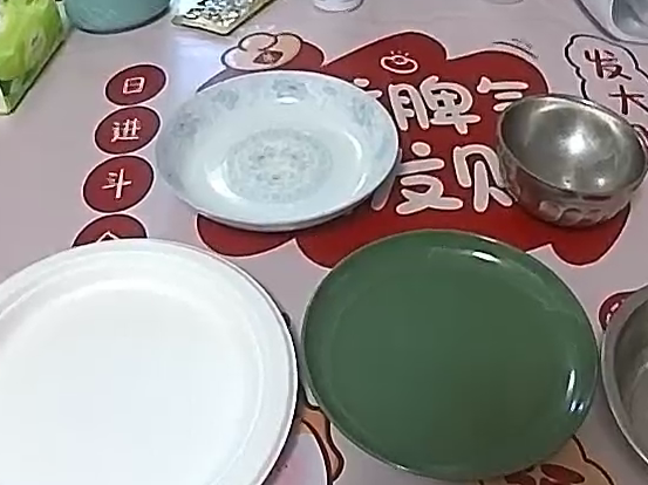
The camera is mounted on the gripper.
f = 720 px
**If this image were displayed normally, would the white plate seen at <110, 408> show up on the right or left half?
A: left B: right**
A

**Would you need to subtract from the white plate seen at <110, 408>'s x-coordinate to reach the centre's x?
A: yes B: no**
B

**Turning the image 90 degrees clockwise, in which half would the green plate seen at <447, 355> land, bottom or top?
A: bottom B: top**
A

